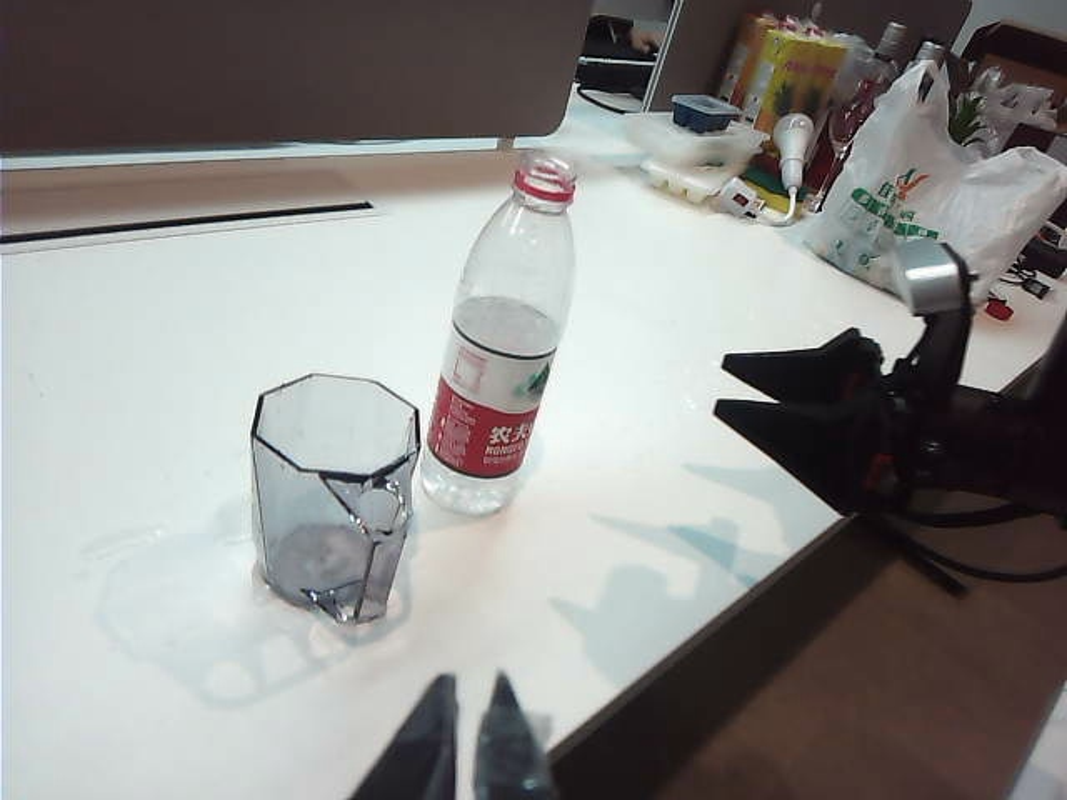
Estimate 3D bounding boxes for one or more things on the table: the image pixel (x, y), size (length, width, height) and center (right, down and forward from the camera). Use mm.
clear drinking glass: [334, 457]; [85, 76, 104]; [-105, 55, 391] mm

